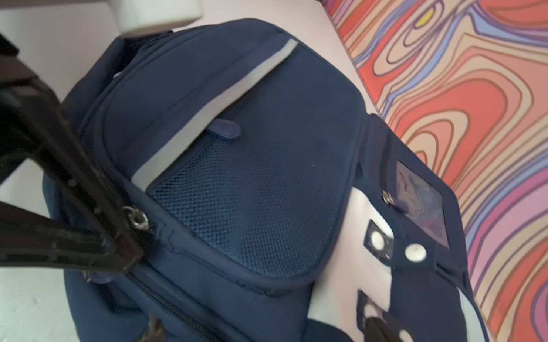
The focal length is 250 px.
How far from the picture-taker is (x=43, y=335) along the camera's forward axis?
0.549 ft

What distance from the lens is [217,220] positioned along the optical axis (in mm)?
138

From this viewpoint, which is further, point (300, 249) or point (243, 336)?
point (300, 249)

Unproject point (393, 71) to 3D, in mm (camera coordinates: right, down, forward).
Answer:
(241, -186, 522)

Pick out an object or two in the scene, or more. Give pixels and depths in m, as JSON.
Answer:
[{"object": "zip", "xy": [186, 318], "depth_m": 0.128}]

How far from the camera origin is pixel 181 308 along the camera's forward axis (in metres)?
0.129

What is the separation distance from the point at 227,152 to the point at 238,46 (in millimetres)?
107

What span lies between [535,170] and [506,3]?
0.744 ft

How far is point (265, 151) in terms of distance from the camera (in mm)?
181

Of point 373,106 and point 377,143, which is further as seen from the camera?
point 373,106

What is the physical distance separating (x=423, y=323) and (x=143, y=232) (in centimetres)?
22.7

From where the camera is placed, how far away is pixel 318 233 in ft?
0.541

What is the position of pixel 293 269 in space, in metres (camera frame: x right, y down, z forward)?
(0.011, 0.054, 0.143)

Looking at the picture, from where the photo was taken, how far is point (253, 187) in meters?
0.160

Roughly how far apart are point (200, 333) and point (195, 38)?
0.196 m

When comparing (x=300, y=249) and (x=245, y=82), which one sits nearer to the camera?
(x=300, y=249)

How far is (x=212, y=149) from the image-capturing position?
0.526 ft

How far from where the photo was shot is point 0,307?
166mm
